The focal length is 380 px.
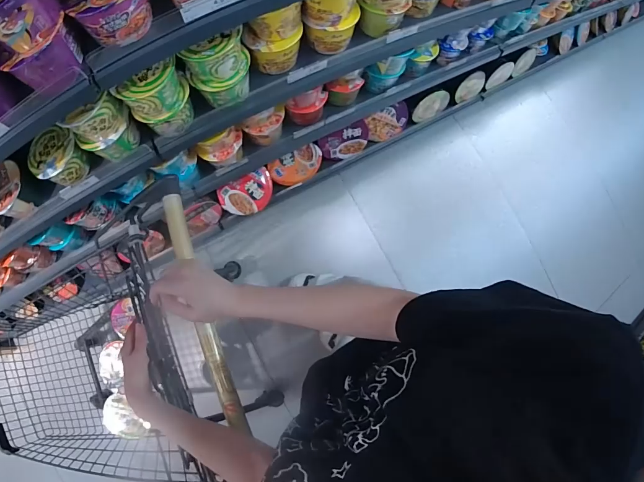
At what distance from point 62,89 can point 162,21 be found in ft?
0.66

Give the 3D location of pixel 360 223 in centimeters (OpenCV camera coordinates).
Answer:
(15.1, -6.8, 151.4)

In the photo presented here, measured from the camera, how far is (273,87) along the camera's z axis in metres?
0.79

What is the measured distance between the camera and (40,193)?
704 millimetres

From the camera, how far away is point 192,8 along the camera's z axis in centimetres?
47.2

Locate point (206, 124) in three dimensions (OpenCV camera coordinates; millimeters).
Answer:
(-260, -262, 804)

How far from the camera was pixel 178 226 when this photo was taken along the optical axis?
496 millimetres

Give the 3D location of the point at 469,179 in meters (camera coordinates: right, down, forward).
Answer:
(0.660, -0.260, 1.595)

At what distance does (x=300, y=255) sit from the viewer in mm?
1457

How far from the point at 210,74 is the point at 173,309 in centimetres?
46.1

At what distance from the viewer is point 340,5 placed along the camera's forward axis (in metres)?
0.67

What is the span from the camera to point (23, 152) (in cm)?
63.3

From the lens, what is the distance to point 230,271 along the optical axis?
1.31 m

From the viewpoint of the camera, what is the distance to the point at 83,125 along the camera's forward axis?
1.896ft
